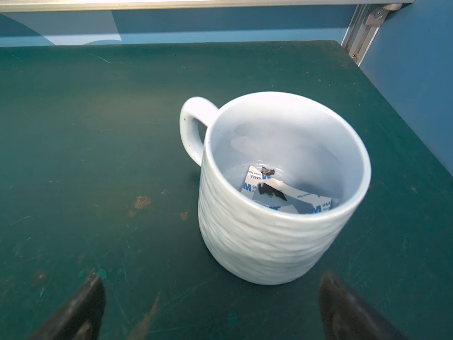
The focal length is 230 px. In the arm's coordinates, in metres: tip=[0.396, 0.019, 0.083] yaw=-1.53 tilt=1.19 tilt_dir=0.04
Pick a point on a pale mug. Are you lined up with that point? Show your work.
Pale mug: at (275, 238)
Where the gripper would land if it went straight down: (203, 317)
Error right in the image ≈ 0.035 m
Error up in the image ≈ 0.021 m
Image right, in the arm's axes = (cos(yaw), sin(yaw)) = (cos(-1.53), sin(-1.53)) = (0.041, -0.999)
Image up, in the arm's axes = (-sin(yaw), cos(yaw)) = (0.999, 0.041)
Move = error right * image right + error up * image up = 0.035 * (0.041, -0.999) + 0.021 * (0.999, 0.041) = (0.022, -0.034) m
Goal = tip + move = (0.396, 0.019) + (0.022, -0.034) = (0.418, -0.015) m
Length of the move = sqrt(0.022^2 + (-0.034)^2) = 0.040 m
Lined up (within 0.02 m)? 0.040 >= 0.02, so no
